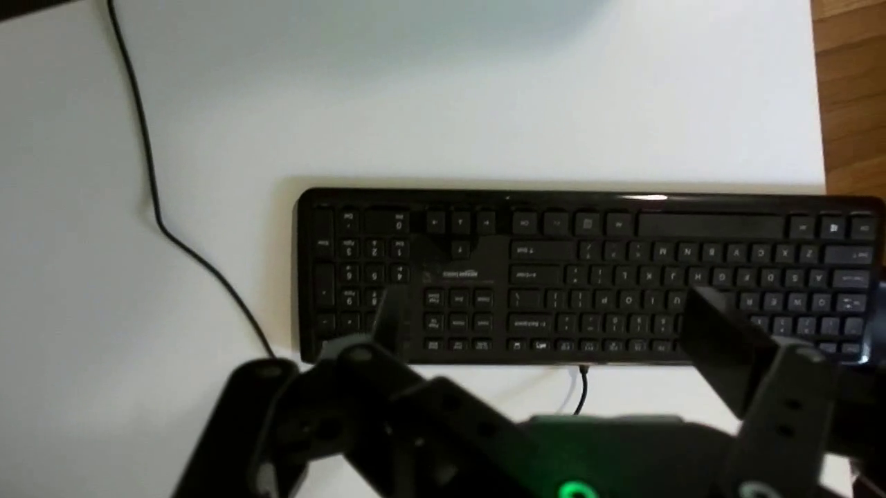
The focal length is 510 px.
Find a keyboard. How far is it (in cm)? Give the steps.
Location: (549, 275)
Opposite edges: (587, 361), (589, 192)
Apparent span = sqrt((589 - 587)**2 + (361 - 192)**2) = 169 px
Physical span ~ 13.3 cm
Distance = focal length * physical span / apparent span = 510 * 13.3 / 169 = 40.1 cm
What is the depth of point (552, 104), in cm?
37.9
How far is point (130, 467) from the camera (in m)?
0.44
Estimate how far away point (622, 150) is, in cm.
38.7
